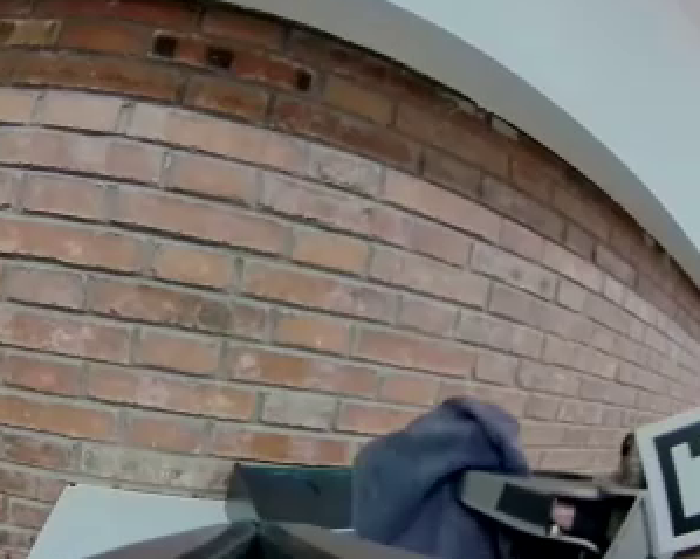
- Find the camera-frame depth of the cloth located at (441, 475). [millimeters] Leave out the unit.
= 222
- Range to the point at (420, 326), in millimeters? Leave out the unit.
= 571
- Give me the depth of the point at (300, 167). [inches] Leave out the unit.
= 19.2
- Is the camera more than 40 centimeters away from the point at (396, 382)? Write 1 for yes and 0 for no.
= 1
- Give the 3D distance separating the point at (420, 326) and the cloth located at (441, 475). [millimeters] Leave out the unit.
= 356
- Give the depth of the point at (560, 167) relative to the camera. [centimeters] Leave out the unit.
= 71.9
